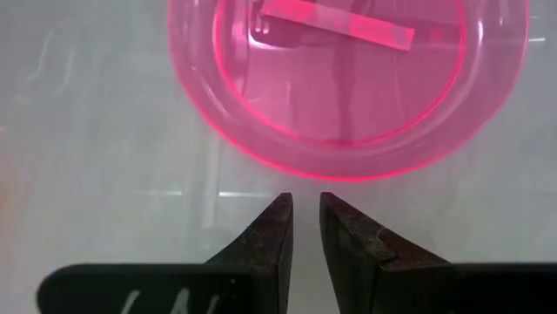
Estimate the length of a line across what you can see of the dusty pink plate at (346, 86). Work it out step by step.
True size: about 16.8 cm
Opposite edges: (185, 89), (511, 89)
Apparent size = 511 - 185 = 326 px
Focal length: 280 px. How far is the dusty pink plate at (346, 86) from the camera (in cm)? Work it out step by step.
Distance = focal length * true size / apparent size = 280 * 16.8 / 326 = 14.4 cm
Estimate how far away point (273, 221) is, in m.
0.079
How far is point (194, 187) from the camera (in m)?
0.135
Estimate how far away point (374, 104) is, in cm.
14.3
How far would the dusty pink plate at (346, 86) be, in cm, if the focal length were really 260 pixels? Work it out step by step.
Distance = focal length * true size / apparent size = 260 * 16.8 / 326 = 13.4 cm
